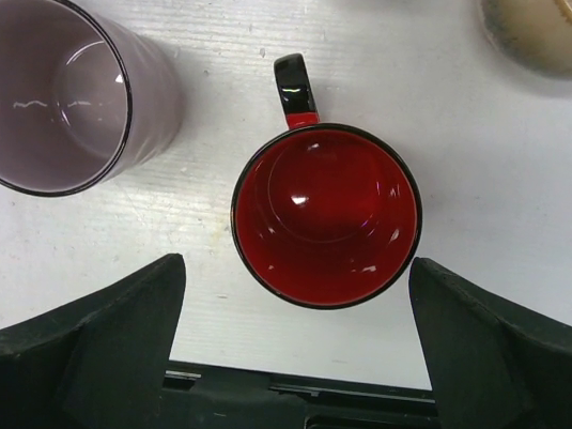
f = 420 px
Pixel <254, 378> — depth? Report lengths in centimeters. 31.6 centimeters, roughly.
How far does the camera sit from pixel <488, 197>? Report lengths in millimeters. It's 268 millimeters away.
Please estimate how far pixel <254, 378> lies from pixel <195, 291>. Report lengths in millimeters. Straight line: 81 millimeters.
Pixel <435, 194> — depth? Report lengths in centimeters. 27.0 centimeters, roughly.
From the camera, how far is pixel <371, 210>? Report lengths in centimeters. Around 26.7 centimeters.
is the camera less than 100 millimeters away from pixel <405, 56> No.
